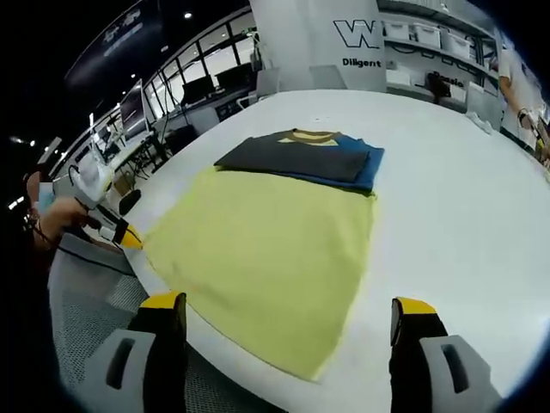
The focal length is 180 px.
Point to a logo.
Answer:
(357, 34)

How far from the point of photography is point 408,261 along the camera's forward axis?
16.0 centimetres

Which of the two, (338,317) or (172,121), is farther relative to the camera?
(172,121)

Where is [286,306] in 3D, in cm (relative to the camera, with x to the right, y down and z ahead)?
(0.4, 9.1, 16.2)

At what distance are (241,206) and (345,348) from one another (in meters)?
0.238

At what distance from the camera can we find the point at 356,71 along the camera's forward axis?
175.6cm

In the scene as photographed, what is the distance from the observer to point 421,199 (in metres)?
0.211

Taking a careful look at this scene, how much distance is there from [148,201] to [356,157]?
505 mm

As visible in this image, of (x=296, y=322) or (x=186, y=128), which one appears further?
(x=186, y=128)

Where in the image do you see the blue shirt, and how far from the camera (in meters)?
(365, 168), 0.273 meters

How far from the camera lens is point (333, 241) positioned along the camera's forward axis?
20.2cm

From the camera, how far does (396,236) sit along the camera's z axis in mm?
185

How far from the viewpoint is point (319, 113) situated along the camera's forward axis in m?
0.537

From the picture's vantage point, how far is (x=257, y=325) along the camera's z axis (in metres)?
0.153

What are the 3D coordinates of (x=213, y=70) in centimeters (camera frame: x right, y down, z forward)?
(-156.1, -323.2, 289.2)

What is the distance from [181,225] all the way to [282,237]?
0.608 feet

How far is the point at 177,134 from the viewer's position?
2.156m

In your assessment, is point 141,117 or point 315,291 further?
point 141,117

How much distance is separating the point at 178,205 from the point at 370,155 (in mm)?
391

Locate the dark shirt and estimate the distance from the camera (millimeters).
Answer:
[288, 155], 347 millimeters
